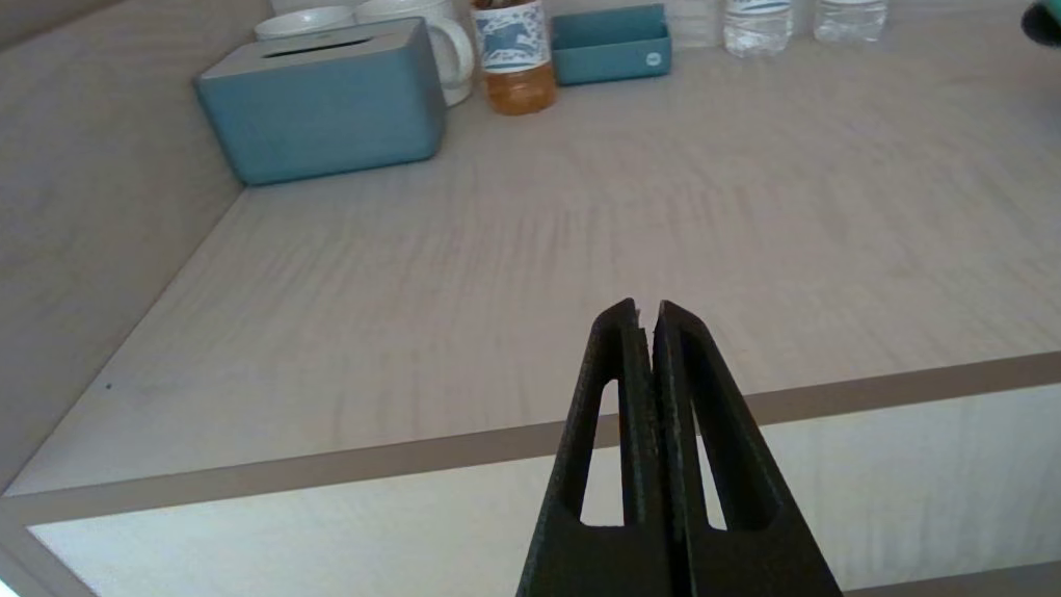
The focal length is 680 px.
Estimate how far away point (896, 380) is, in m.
0.28
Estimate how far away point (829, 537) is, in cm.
32.8
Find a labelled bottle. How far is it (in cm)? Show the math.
Position in the image: (526, 41)
Opposite edges: (477, 43), (548, 32)
Size in the image = sqrt((548 - 477)^2 + (43 - 32)^2) = 72 px
Actual size ≈ 6.1 cm
Depth = focal length * actual size / size in the image = 680 * 6.1 / 72 = 57.6 cm
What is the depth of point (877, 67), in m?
0.59
